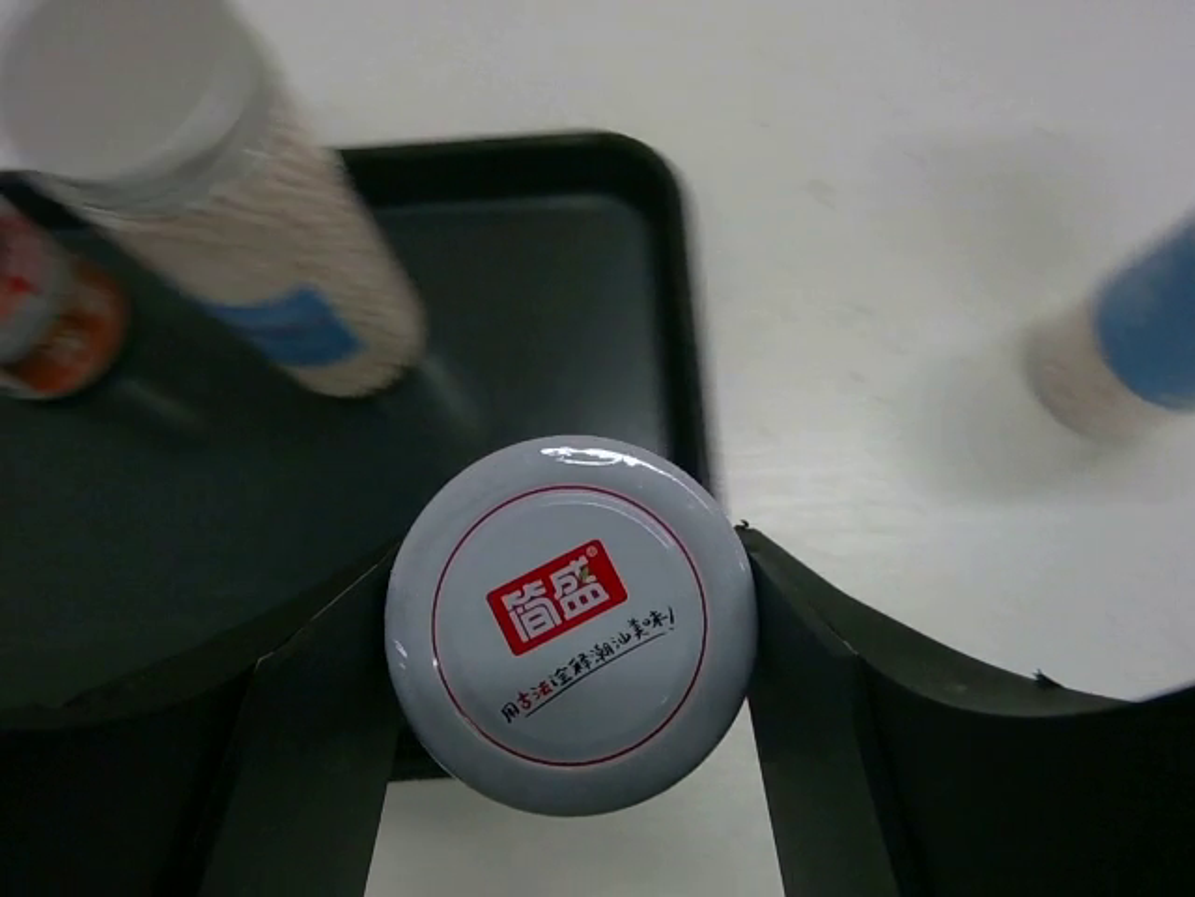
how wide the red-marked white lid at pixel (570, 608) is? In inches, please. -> Probably around 2.2 in.
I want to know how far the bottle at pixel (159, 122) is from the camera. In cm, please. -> Looks like 15.4 cm.
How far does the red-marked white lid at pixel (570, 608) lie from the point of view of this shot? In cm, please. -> Maybe 10.9 cm.
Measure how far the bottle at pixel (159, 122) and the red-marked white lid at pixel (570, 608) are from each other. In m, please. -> Straight line: 0.137 m.
